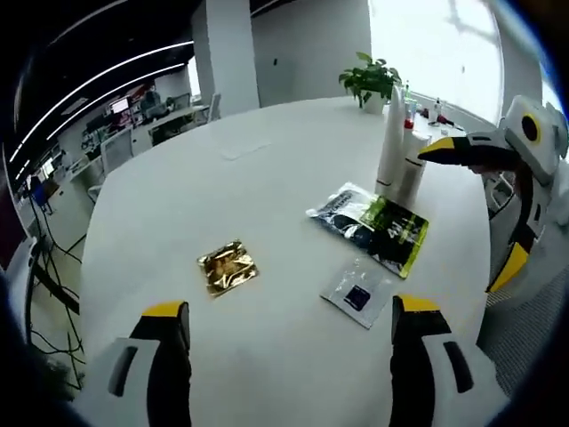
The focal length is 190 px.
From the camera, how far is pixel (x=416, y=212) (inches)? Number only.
10.2
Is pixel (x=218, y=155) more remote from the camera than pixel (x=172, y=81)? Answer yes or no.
no
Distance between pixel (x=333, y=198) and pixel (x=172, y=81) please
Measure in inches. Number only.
224.7
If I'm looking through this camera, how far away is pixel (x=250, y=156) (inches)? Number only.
17.7
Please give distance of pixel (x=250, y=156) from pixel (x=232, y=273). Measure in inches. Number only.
12.8
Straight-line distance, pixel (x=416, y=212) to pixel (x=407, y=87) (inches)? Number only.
60.4
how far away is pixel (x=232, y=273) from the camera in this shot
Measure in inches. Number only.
8.1
